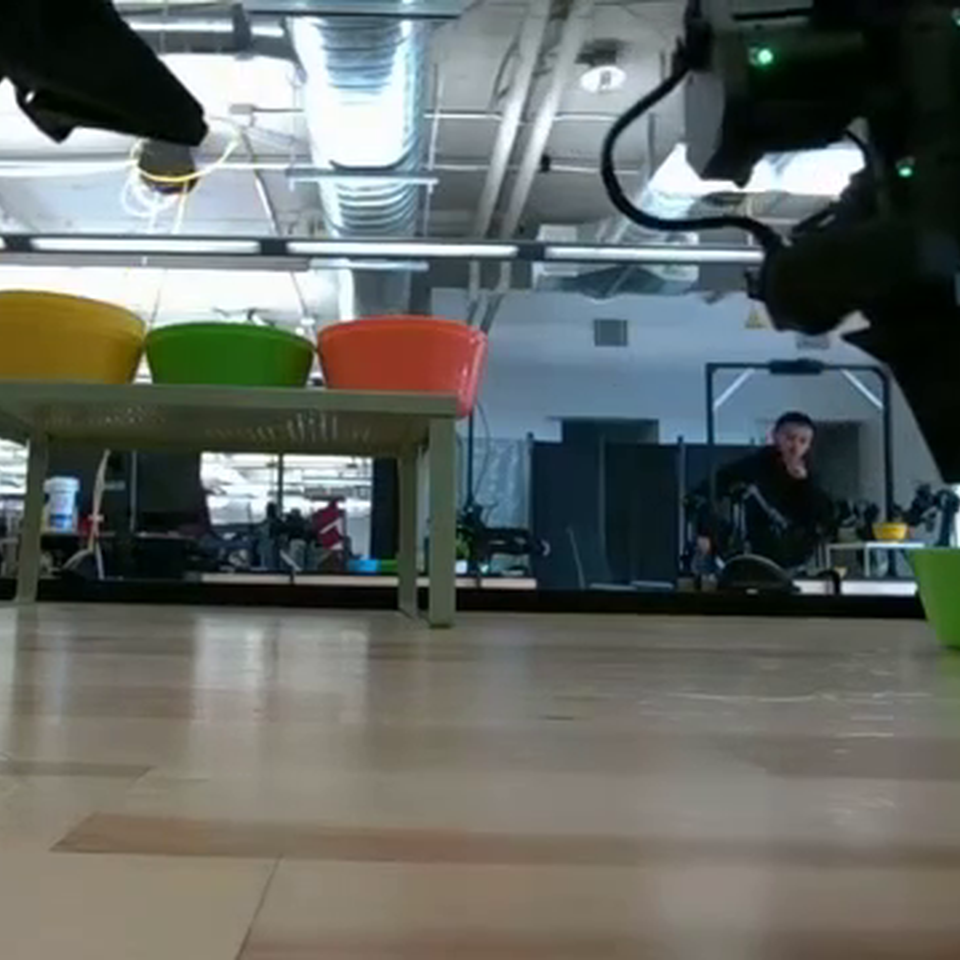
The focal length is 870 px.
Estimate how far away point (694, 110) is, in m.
0.41
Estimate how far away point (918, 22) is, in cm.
37.1
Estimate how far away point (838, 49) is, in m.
0.37
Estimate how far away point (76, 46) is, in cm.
33.9
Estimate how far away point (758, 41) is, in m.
0.37
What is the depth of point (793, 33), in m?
0.37
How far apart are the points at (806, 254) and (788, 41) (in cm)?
10.0
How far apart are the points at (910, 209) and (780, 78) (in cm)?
7.9
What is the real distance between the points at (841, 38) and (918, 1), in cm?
5.5
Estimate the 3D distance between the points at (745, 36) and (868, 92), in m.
0.07
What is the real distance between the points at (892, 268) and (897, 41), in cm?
13.3
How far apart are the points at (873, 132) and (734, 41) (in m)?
0.08
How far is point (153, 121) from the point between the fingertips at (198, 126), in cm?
2.3
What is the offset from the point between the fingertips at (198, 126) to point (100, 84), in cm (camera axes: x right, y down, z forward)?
-3.3, -0.6, -2.6
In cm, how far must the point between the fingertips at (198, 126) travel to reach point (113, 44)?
4.4
